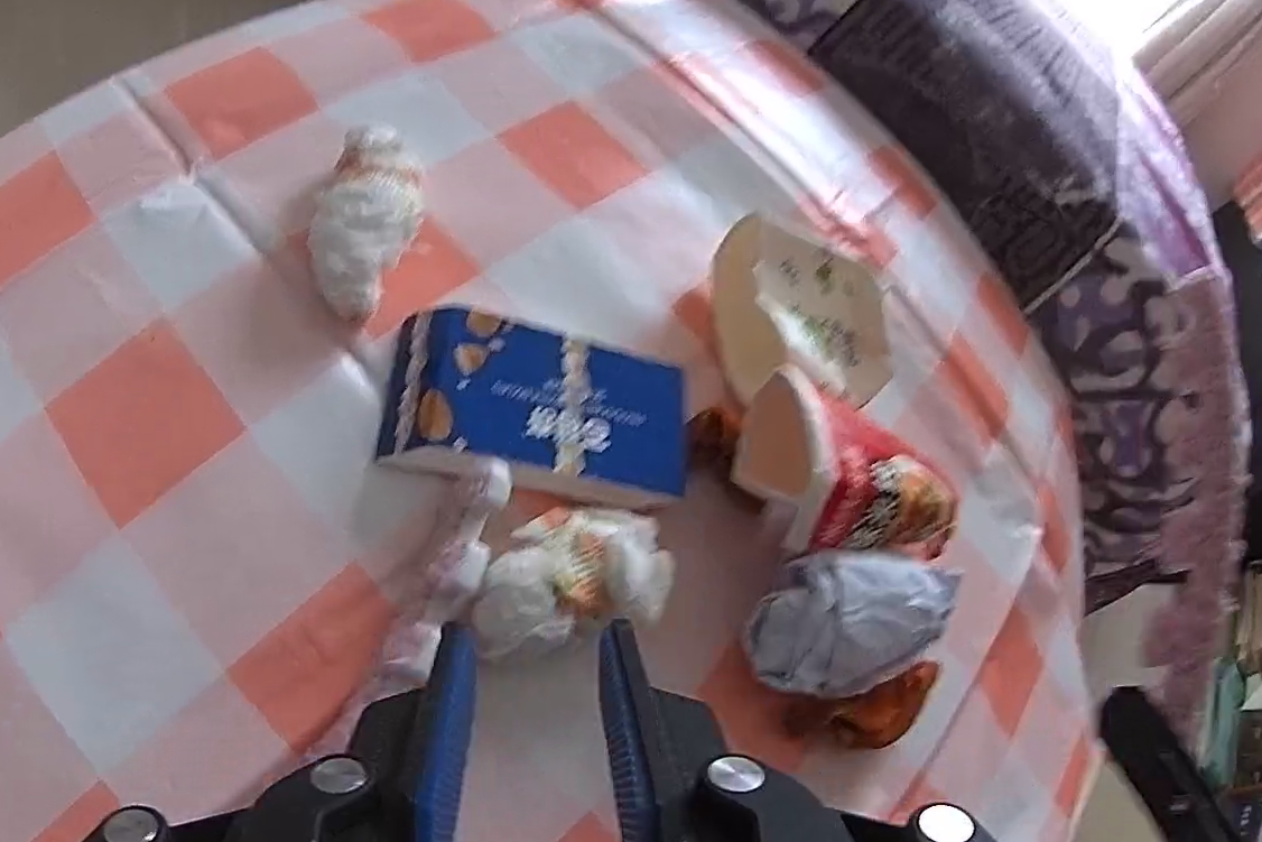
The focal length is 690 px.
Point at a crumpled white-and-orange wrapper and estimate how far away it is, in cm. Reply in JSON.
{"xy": [574, 581], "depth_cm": 20.1}
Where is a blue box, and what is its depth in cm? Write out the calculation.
Pixel: (540, 418)
Endpoints: (387, 379), (689, 438)
Apparent span = sqrt((689 - 387)**2 + (438 - 379)**2) = 308 px
Physical span ~ 10.8 cm
Distance from the camera = focal length * physical span / apparent span = 690 * 10.8 / 308 = 24.2 cm
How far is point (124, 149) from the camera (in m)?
0.230
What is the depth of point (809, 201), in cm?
32.8
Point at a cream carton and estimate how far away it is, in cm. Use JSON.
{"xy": [798, 317], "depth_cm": 26.9}
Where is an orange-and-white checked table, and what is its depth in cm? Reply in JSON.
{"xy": [103, 429], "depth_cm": 19.9}
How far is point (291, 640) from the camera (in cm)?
19.9
